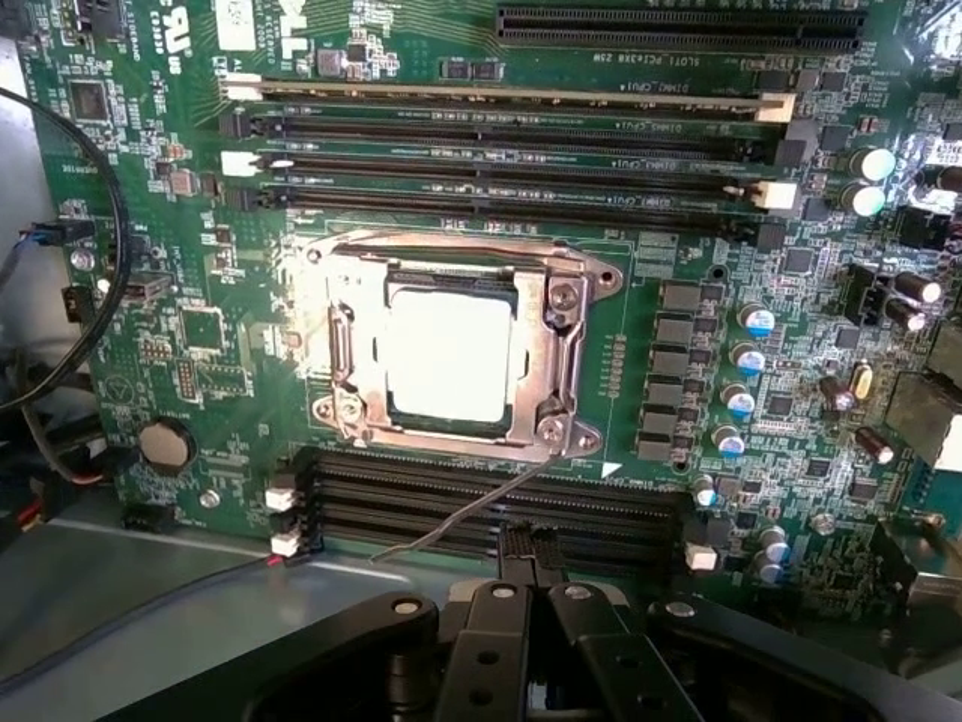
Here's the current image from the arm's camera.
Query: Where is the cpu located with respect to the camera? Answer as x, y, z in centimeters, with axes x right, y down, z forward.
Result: (-1.1, -0.4, 19.2)
